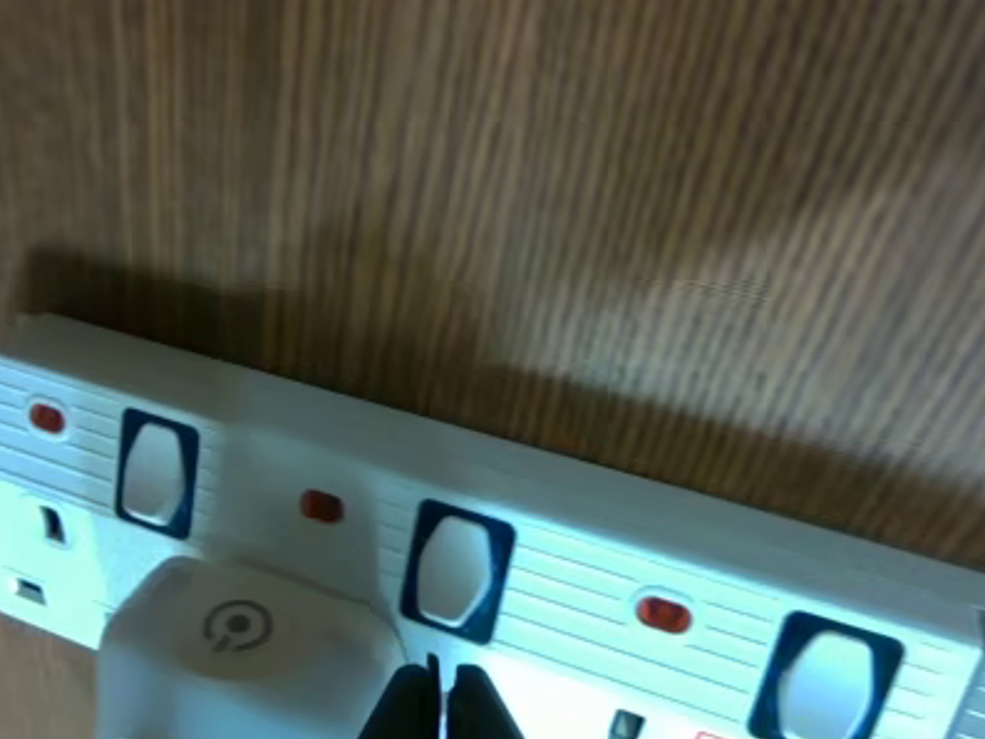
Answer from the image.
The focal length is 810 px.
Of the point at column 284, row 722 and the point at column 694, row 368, the point at column 694, row 368 is lower.
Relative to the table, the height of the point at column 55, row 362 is 0.6 in.
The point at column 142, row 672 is 2.1 in above the table.
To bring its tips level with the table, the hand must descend 2.0 in.
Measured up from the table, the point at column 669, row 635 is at 0.8 in.
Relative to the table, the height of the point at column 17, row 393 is 0.8 in.
